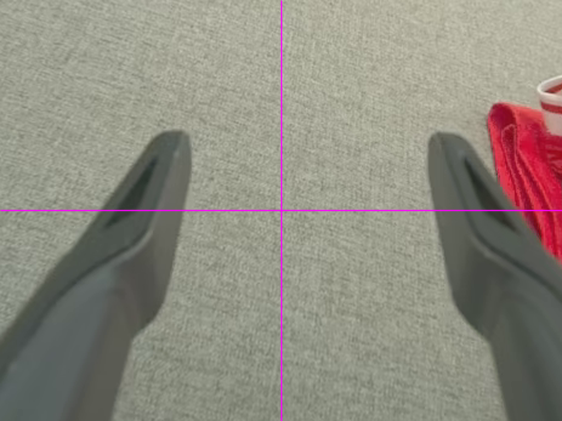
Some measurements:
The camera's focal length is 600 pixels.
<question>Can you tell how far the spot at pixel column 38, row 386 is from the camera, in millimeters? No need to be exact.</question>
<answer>roughly 66 millimeters</answer>
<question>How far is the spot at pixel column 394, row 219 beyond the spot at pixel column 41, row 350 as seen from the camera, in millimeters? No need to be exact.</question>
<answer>roughly 140 millimeters</answer>
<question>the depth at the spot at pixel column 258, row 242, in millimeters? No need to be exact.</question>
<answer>roughly 191 millimeters</answer>
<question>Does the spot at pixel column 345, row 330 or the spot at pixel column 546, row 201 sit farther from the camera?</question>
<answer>the spot at pixel column 546, row 201</answer>
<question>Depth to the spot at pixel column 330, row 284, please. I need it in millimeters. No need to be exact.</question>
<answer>roughly 192 millimeters</answer>
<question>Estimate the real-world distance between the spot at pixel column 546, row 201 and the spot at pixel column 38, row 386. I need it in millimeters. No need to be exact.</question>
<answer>roughly 196 millimeters</answer>
